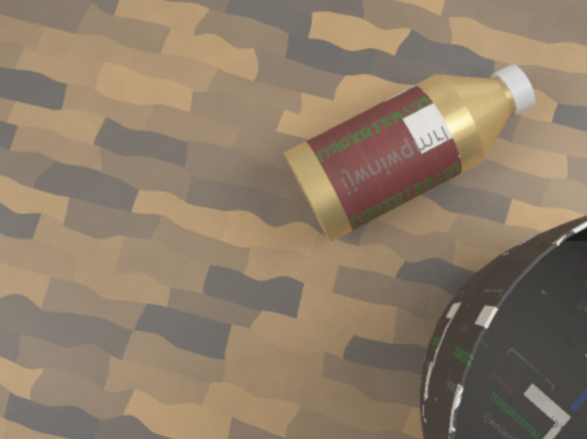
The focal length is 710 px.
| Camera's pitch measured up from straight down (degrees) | 6 |
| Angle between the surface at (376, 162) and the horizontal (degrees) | 8 |
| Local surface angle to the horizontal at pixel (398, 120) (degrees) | 23 |
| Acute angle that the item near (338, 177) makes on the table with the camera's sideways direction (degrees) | 27 |
